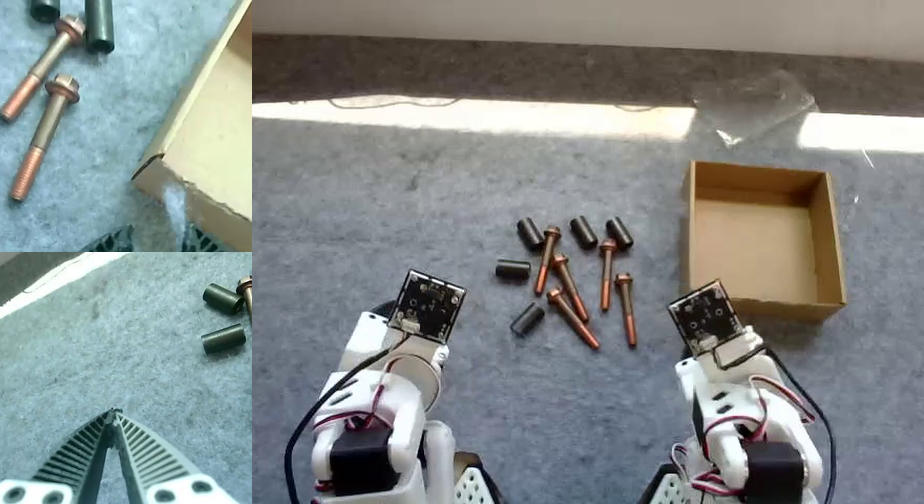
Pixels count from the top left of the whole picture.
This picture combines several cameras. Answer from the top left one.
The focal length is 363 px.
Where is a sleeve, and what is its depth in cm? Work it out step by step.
Pixel: (99, 22)
Edge pixels: (85, 23), (112, 23)
Size in the image = 112 - 85 = 27 px
Real size ≈ 1.7 cm
Depth = focal length * real size / size in the image = 363 * 1.7 / 27 = 22.9 cm
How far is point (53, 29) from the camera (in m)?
0.228
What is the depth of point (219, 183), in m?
0.239
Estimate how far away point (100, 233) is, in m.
0.204
